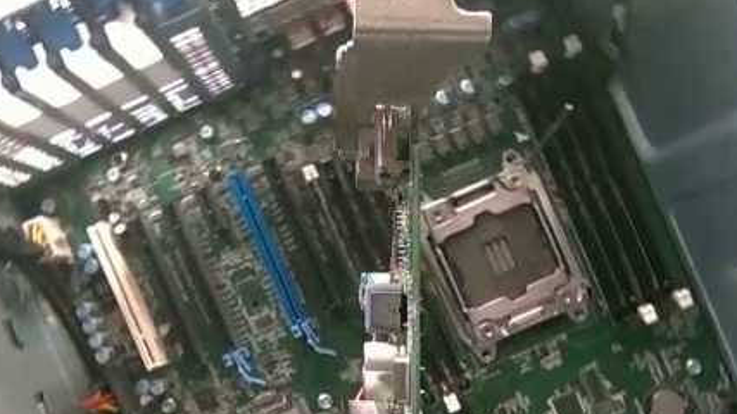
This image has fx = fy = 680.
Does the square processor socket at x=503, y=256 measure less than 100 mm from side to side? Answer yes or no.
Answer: Yes.
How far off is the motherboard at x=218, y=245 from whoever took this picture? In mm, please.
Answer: 382
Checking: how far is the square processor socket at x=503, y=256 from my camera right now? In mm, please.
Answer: 374
